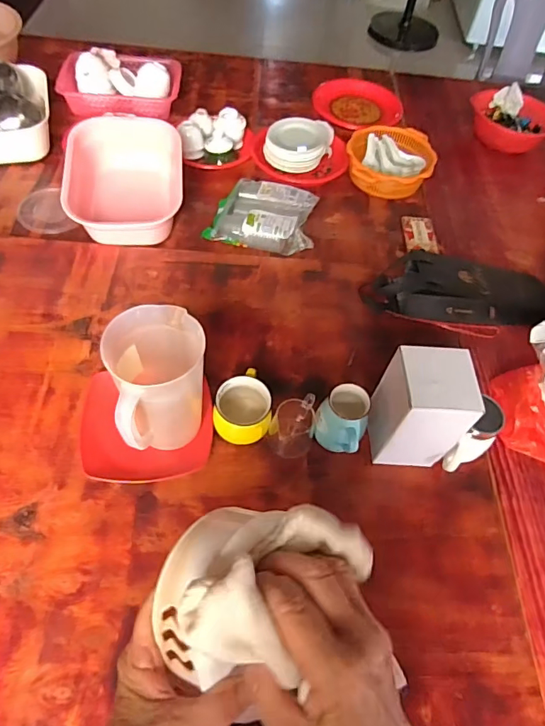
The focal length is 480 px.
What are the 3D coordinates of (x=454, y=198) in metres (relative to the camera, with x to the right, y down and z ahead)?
(0.446, -0.403, 1.184)

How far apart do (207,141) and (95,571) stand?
3.288 ft

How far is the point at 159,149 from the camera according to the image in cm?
107.3

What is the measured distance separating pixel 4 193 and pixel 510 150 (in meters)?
1.310

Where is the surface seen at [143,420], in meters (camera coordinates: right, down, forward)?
(-0.192, 0.086, 0.719)

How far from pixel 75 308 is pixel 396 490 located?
2.220ft

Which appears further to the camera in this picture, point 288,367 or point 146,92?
point 146,92

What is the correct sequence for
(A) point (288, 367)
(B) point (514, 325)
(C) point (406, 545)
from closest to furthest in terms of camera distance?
(C) point (406, 545), (A) point (288, 367), (B) point (514, 325)

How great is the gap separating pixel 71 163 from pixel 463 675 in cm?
116.0

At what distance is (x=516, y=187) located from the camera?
127.8 centimetres

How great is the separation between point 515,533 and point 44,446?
762 mm

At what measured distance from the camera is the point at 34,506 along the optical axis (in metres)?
0.728

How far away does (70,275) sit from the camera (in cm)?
97.8

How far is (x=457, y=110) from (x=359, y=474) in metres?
1.184

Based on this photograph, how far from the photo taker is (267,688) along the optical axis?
25.1 centimetres

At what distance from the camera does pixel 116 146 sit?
1.065 metres

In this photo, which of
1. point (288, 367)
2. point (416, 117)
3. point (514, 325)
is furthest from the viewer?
point (416, 117)

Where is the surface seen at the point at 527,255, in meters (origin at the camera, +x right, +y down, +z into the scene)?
(0.599, -0.252, 1.136)

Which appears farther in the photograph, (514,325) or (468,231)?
(468,231)

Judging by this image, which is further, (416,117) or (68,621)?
(416,117)

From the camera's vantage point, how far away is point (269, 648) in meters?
0.250

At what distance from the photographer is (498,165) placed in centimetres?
133.5

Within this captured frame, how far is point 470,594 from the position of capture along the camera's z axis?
0.702 metres
